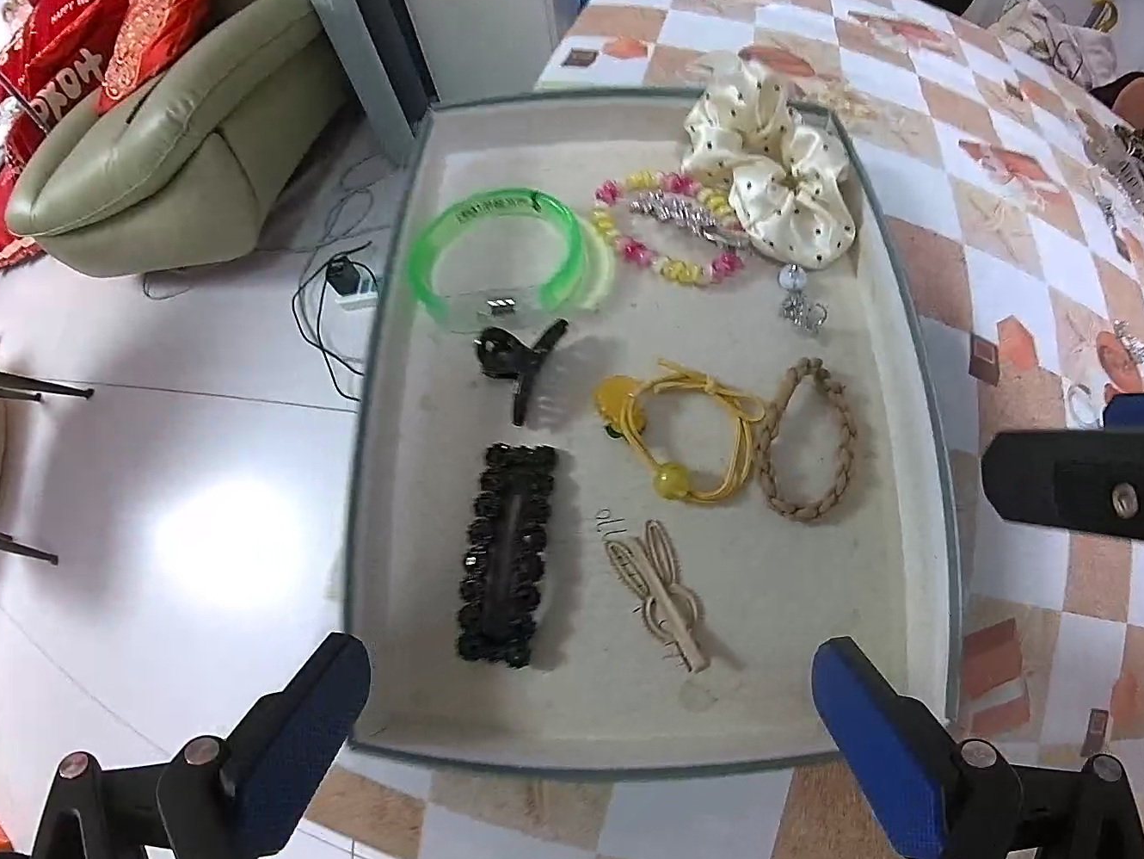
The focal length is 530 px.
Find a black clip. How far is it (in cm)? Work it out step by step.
Position in the image: (503, 357)
Edge pixels: (475, 344), (537, 372)
Span in pixels = sqrt((537 - 475)**2 + (372 - 344)**2) = 68 px
Physical span ~ 2.5 cm
Distance from the camera = focal length * physical span / span in pixels = 530 * 2.5 / 68 = 19.5 cm
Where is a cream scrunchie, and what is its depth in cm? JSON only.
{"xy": [780, 167], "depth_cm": 20.2}
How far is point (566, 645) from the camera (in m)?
0.18
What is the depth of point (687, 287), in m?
0.21
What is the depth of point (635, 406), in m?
0.20
